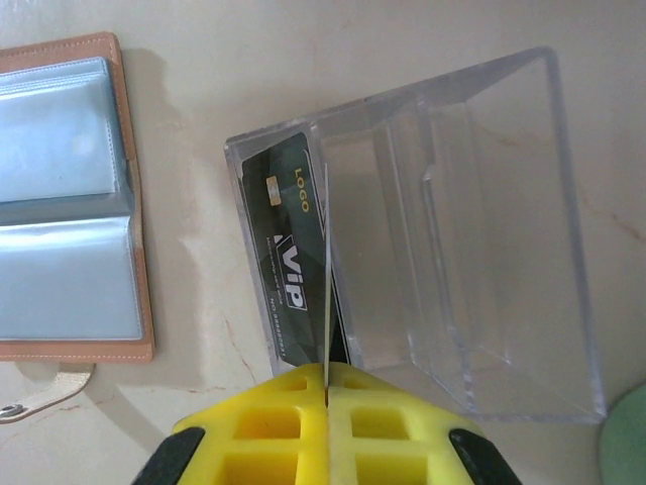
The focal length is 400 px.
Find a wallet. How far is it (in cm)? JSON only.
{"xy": [75, 300], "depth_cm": 19.7}
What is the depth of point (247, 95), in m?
0.177
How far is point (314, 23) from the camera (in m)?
0.168
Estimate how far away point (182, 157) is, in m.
0.187
